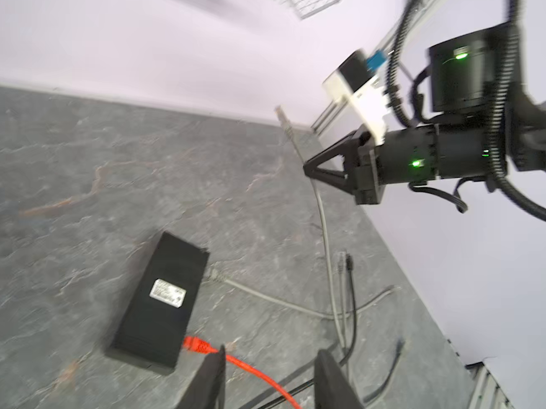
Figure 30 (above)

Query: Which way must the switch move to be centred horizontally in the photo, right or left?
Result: right
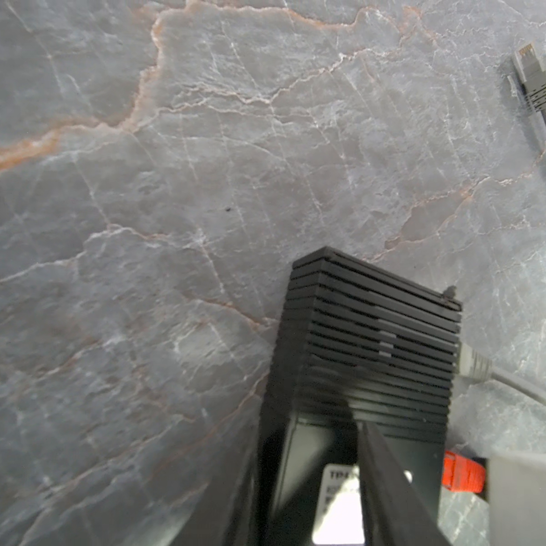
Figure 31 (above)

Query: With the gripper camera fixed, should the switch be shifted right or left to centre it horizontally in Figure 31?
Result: left
